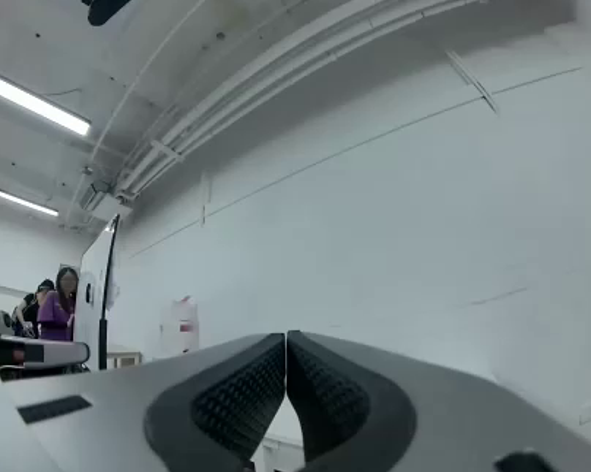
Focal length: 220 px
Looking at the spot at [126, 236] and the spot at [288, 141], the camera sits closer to the spot at [288, 141].
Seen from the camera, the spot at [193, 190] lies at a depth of 2.3 m.
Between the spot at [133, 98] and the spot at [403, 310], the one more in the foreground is the spot at [403, 310].
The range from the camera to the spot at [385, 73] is 1.4 m.
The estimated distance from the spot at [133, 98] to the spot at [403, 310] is 3.3 m.
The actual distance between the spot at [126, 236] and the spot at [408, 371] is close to 4.3 m.
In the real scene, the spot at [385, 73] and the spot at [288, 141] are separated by 0.9 m, point to point.
